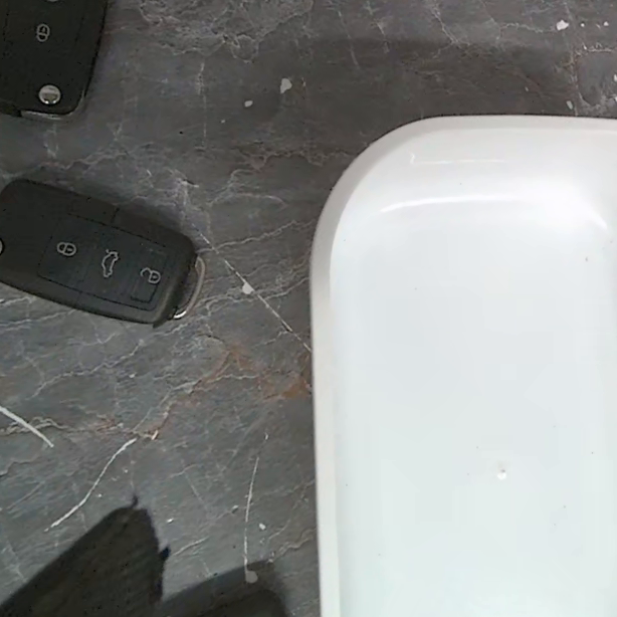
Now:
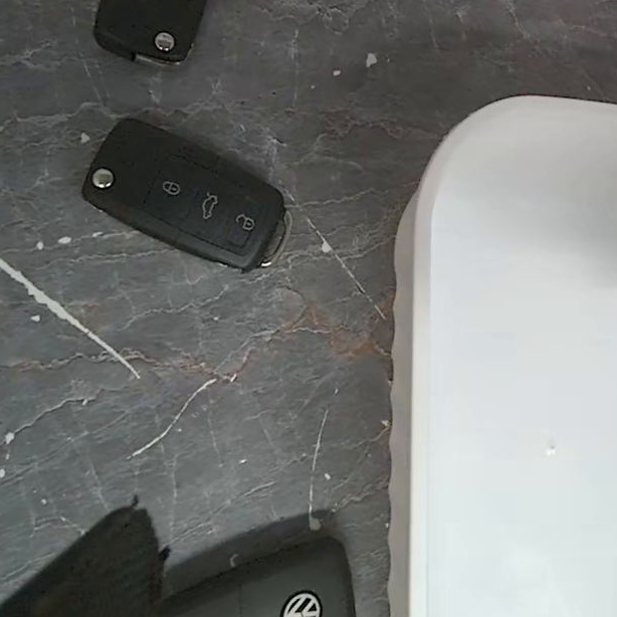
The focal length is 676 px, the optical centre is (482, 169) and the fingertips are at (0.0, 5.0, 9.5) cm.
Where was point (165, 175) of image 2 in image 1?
[59, 236]
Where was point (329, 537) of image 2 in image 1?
[265, 590]
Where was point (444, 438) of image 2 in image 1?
[368, 478]
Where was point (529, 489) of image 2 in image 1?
[479, 516]
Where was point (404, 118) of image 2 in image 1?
[325, 143]
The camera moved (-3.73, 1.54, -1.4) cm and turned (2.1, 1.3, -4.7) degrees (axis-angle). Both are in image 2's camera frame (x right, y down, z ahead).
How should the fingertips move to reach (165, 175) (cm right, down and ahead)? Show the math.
Same point in image 1: (59, 236)
Lens distortion: small
Without the rotation = (59, 236) rotated by (-2.1, -1.3, 4.7) degrees = (31, 226)
Shift in x = 31 - 165 = -134 px
Pixels from centre = 31 - 482 = -451 px
Depth = (focal length × move right - pixels from centre × move ahead) / shift = (676 × (-3.73) - (-451) × (-1.4)) / (-134) = (-2521.48 - 631.4) / (-134) = -3152.88 / (-134) = 23.5 cm
Right of the camera = (x - centre x) × depth / focal length = (165 - 482) × 23.5 / 676 = -11.0 cm
Down from the camera = (y - centre y) × depth / focal length = (175 - 169) × 23.5 / 676 = 0.2 cm
Offset = (right, down, depth) - fingertips = (-11.0, 0.2, 23.5) - (0.0, 5.0, 9.5) = (-11.0, -4.8, 14.0) cm
If I closed now, would that point be between the fingertips? no
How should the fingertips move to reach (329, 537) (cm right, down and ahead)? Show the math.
Same point in image 1: (265, 590)
Lens distortion: small
Without the rotation = (265, 590) rotated by (-2.1, -1.3, 4.7) degrees = (207, 608)
Shift in x = 207 - 329 = -122 px
Pixels from centre = 207 - 482 = -275 px
Depth = (focal length × move right - pixels from centre × move ahead) / shift = (676 × (-3.73) - (-275) × (-1.4)) / (-122) = (-2521.48 - 385) / (-122) = -2906.48 / (-122) = 23.8 cm
Right of the camera ≈ -5.4 cm
Down from the camera ≈ 12.1 cm
Offset = (right, down, depth) - fingertips = (-5.4, 12.1, 23.8) - (0.0, 5.0, 9.5) = (-5.4, 7.1, 14.3) cm
If I closed now, would that point be between the fingertips? no
